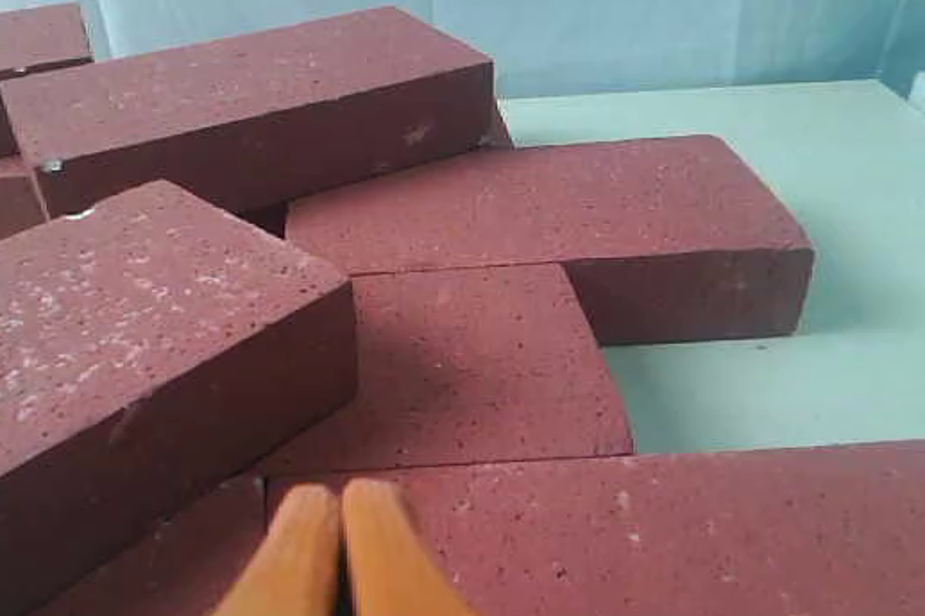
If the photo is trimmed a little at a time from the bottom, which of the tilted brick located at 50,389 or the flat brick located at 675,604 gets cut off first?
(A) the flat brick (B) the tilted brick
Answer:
(A) the flat brick
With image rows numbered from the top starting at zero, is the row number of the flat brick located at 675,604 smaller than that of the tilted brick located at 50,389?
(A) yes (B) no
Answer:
(B) no
